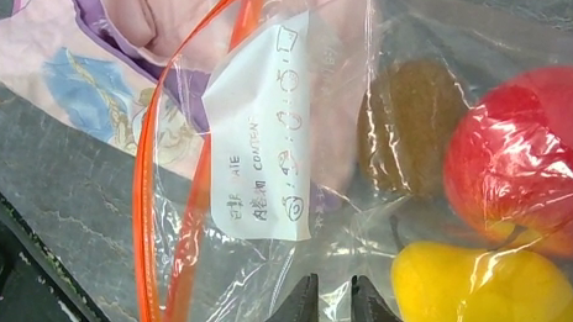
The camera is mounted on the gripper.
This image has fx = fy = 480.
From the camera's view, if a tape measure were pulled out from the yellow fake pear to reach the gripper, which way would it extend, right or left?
left
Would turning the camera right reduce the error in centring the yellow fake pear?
yes
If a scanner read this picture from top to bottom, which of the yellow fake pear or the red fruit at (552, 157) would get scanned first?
the red fruit
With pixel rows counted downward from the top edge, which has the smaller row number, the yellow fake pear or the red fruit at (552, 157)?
the red fruit
